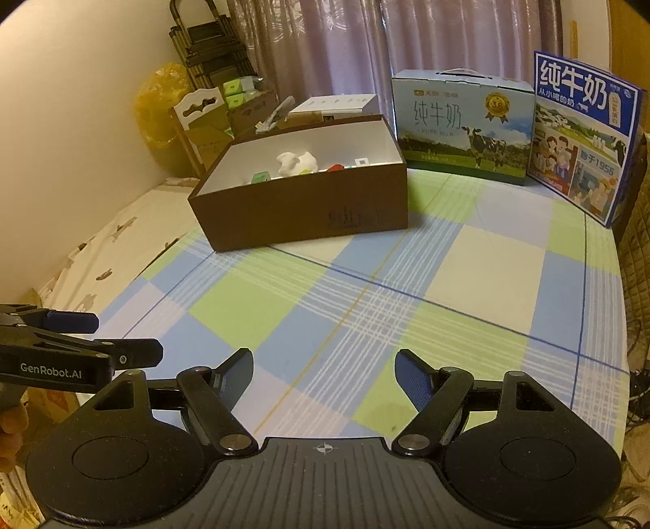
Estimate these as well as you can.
### I'd like the distance from the camera to the surface at x=217, y=254. In inches, please. No need to be exact.
about 21 inches

### The surface at x=528, y=187 — depth? In inches, please. No need to be exact.
about 20 inches

### What's the depth of the surface at x=581, y=215 in this frame? In inches, please. No need to be exact.
about 16 inches

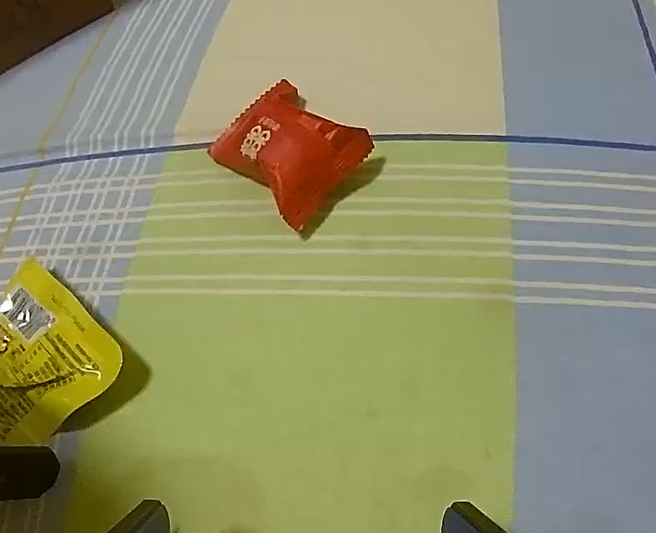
### I'd like the distance from the camera to the surface at x=146, y=341. In inches, please. No need to be exact.
about 9 inches

### The surface at x=149, y=130 — depth? In inches, please. No need to be exact.
about 11 inches

### What's the depth of the surface at x=417, y=314 in this frame? In inches, please. No need to be exact.
about 8 inches

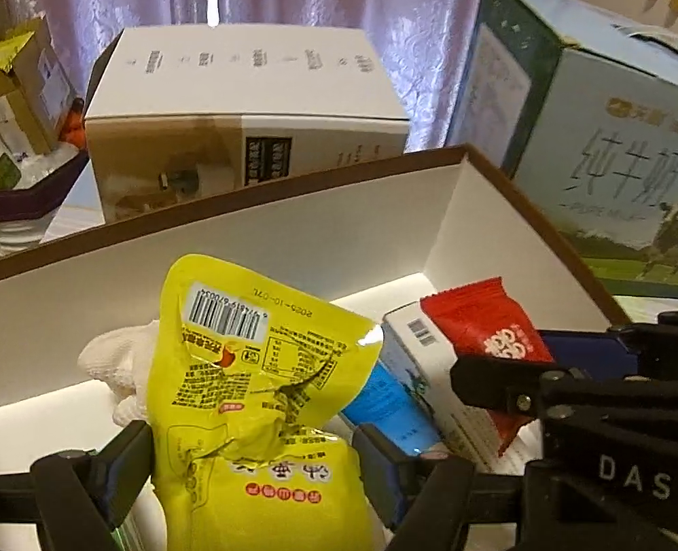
### I'd like the distance from the camera to the surface at x=589, y=327. In inches, please. No need to be exact.
about 10 inches

### The surface at x=243, y=371 — depth? In inches, please. No need to be exact.
about 6 inches

### What's the depth of the surface at x=124, y=210 in this frame? In inches, please. No need to be exact.
about 11 inches

